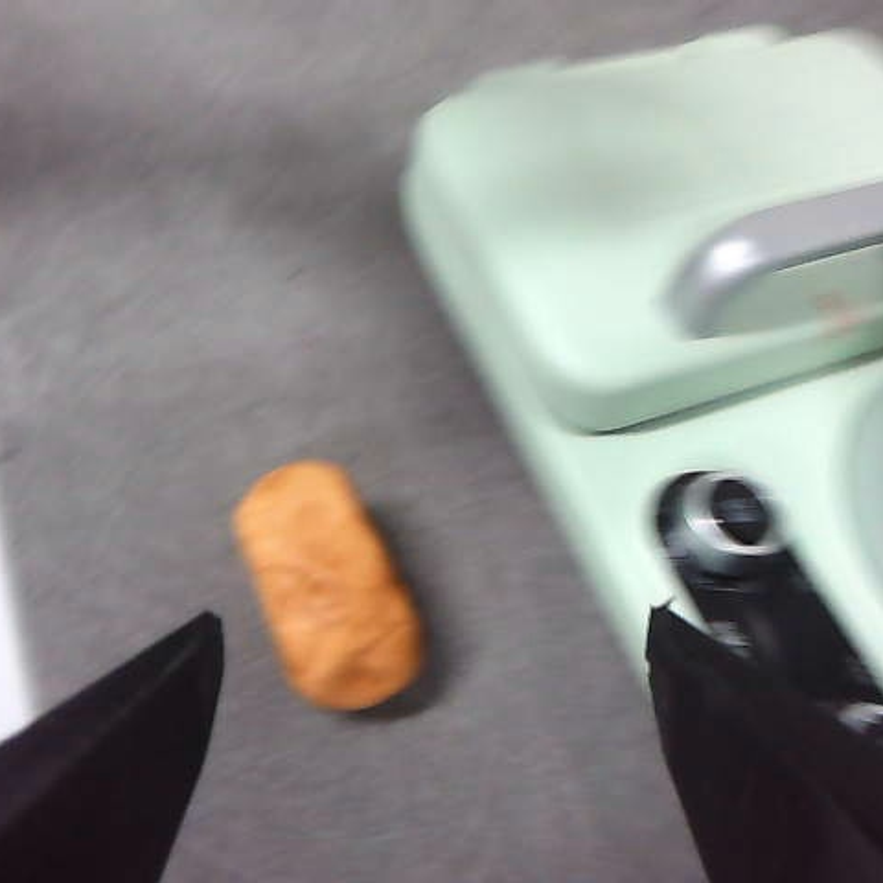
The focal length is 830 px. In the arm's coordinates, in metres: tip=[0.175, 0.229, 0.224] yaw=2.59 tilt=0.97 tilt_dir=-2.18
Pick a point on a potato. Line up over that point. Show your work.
Potato: pixel (330, 582)
Where the gripper would land: (383, 848)
Gap right in the picture ≈ -0.024 m
Gap up in the picture ≈ 0.078 m
Picture right, in the arm's axes = (cos(yaw), sin(yaw)) = (cos(2.59), sin(2.59)) = (-0.852, 0.524)
Picture up, in the arm's axes = (-sin(yaw), cos(yaw)) = (-0.524, -0.852)
Move = gap right × picture right + gap up × picture up = -0.024 × (-0.852, 0.524) + 0.078 × (-0.524, -0.852) = (-0.020, -0.079) m
Goal = tip + move = (0.175, 0.229) + (-0.020, -0.079) = (0.155, 0.150) m
Length of the move = √((-0.020)² + (-0.079)²) = 0.081 m
Lined up before moving (within 0.02 m)? 0.081 ≥ 0.02, so no
